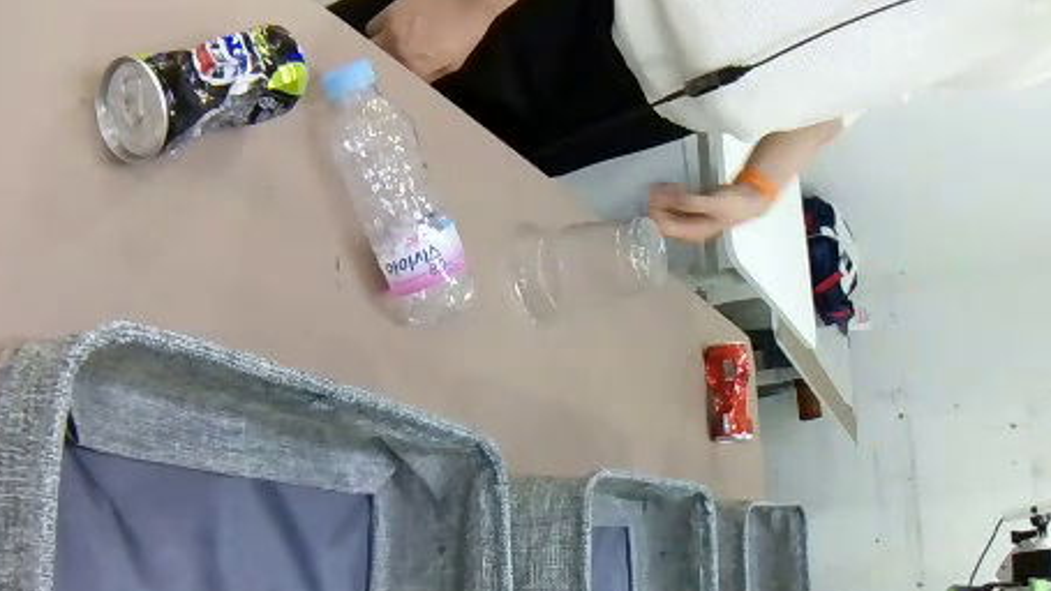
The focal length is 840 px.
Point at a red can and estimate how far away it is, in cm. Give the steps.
Pixel: (726, 388)
Opposite edges: (726, 345), (735, 439)
Size in the image = √((735 - 726)² + (439 - 345)²) = 94 px
Actual size ≈ 12.2 cm
Depth = focal length · actual size / size in the image = 840 · 12.2 / 94 = 109.0 cm
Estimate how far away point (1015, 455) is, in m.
3.349
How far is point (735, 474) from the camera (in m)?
1.129
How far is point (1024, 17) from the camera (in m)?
0.659
